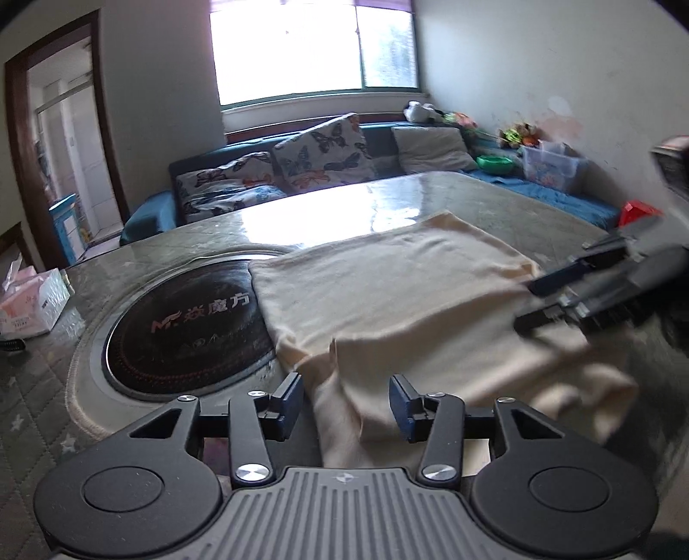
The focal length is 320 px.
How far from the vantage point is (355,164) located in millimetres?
1951

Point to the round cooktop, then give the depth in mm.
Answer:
(184,327), 291 mm

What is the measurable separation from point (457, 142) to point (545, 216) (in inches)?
81.51

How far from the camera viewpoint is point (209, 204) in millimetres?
1577

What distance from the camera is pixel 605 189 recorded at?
4.803 feet

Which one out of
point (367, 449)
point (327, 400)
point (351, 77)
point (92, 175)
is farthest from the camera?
point (92, 175)

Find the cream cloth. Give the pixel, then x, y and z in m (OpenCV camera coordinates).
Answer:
[387, 292], at (0.037, -0.011, 0.292)

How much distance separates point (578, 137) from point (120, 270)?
2.448 metres

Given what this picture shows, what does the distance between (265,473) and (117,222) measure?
4.538 meters

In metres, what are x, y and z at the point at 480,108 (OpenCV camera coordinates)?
(1.155, -1.691, 2.208)

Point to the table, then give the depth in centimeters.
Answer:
(387, 193), 58.4 centimeters

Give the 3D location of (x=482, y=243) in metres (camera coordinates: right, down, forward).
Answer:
(0.165, -0.075, 0.362)

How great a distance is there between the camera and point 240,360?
0.805ft

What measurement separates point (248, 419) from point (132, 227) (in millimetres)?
1437

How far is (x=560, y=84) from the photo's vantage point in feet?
4.634

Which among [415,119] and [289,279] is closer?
[289,279]

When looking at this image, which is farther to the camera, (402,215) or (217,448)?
(402,215)

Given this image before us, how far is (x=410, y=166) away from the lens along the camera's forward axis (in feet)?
6.812

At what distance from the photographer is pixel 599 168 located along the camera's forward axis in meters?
1.451

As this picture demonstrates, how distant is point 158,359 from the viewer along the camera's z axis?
253 mm
